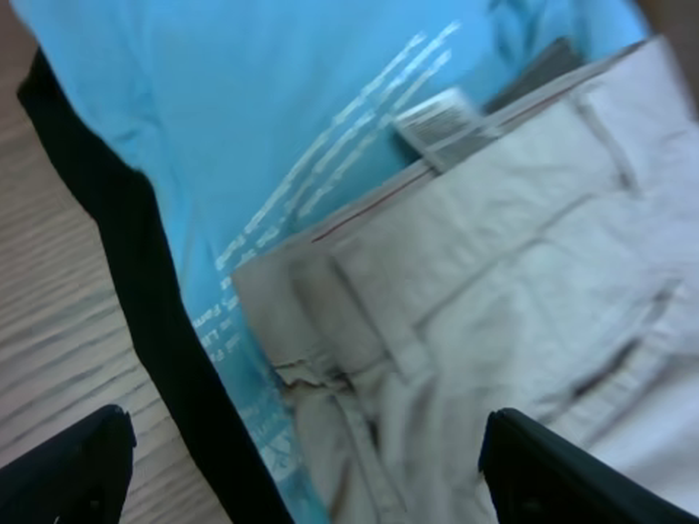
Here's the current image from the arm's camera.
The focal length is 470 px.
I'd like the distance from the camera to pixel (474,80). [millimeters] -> 257 millimeters
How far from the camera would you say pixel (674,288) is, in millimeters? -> 222 millimeters
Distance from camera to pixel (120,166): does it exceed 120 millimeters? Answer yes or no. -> Yes
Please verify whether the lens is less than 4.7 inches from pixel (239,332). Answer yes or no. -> No
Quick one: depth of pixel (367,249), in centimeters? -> 17.8 centimeters
